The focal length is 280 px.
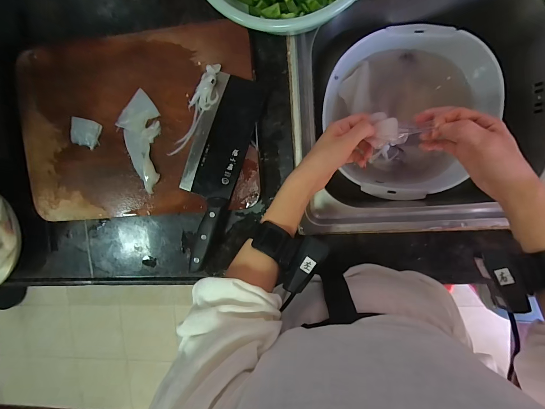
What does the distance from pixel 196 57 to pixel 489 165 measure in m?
0.41

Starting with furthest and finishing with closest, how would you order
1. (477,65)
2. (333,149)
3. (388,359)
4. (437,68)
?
1. (437,68)
2. (477,65)
3. (333,149)
4. (388,359)

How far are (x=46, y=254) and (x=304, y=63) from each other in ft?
1.82

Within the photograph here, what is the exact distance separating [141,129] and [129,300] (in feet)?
3.65

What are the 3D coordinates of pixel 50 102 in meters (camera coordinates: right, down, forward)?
(-0.348, -0.161, 0.441)

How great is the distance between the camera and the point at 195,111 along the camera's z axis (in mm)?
421

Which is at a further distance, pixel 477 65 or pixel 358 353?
pixel 477 65

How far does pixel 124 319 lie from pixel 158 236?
1.06 meters

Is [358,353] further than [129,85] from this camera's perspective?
No

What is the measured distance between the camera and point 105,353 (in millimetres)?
1498

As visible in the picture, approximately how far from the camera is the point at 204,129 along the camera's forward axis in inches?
16.54

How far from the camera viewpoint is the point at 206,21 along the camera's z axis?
420 millimetres

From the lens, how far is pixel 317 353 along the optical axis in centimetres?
24.6

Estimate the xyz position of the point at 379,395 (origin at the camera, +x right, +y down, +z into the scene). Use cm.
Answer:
(7.2, 12.9, 19.0)

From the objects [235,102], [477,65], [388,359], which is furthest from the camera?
[477,65]

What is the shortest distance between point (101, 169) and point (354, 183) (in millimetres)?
430

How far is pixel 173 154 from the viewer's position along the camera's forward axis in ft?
1.41

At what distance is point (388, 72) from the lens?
1.798ft

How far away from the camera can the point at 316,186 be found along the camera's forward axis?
35.7 centimetres

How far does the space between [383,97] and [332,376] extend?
51.7 cm

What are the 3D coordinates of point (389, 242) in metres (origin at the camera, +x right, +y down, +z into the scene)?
(0.179, 0.058, 0.430)

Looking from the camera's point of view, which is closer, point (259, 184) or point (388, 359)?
point (388, 359)

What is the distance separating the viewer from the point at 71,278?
1.653 ft
